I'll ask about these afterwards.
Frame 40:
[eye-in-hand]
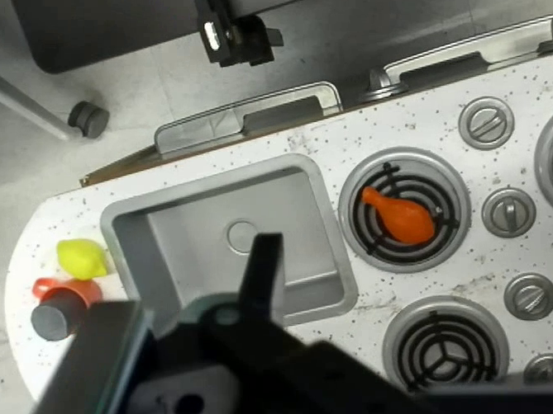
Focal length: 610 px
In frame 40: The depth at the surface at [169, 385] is 4.5 inches.
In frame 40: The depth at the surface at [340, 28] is 43.9 inches.
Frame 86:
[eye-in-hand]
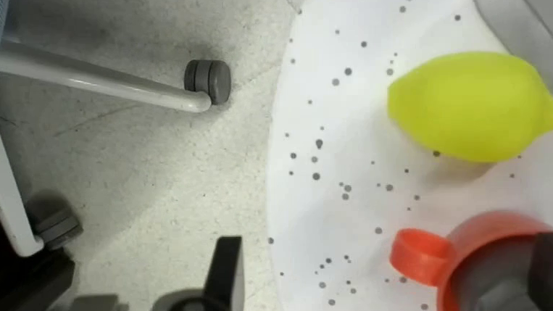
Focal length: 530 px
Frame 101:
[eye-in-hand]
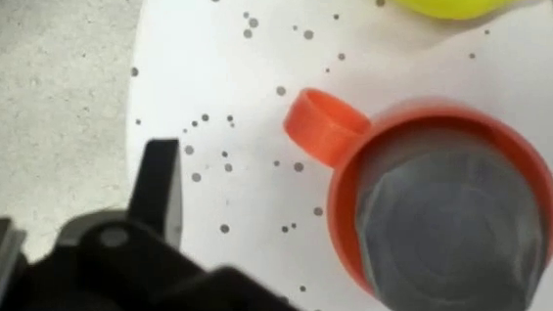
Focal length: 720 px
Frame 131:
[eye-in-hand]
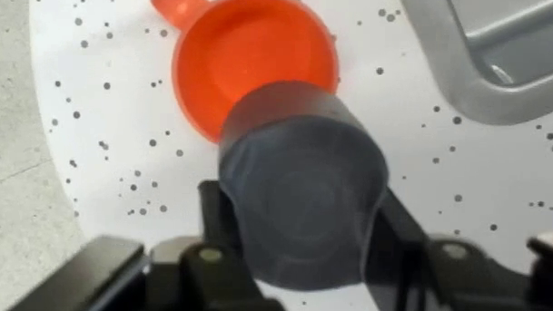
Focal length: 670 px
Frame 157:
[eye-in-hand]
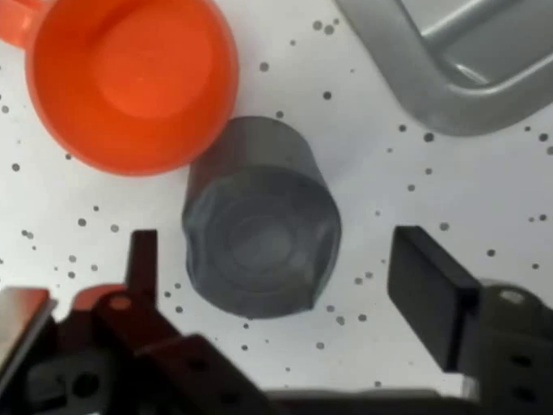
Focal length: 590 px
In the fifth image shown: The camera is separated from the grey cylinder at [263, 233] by 5.9 inches.
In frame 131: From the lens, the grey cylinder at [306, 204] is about 6.1 inches away.
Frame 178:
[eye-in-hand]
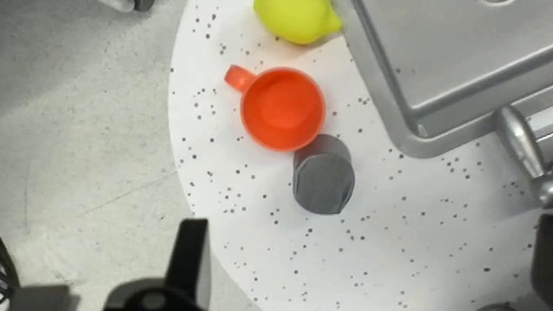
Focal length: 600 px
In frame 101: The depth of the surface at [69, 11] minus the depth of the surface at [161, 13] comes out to 22.7 inches.
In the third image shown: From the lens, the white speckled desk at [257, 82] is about 8.9 inches away.
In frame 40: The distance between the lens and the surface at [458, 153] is 23.1 inches.
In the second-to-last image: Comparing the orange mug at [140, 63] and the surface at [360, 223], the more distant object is the surface at [360, 223].
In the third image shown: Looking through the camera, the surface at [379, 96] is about 8.7 inches away.
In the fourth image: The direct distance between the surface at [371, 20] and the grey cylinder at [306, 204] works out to 5.1 inches.
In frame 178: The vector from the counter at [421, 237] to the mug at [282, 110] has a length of 5.8 inches.
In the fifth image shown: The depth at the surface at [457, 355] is 5.6 inches.
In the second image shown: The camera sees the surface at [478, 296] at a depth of 6.7 inches.
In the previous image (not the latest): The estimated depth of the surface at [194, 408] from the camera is 3.3 inches.
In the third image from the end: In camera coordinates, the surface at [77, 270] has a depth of 4.4 inches.
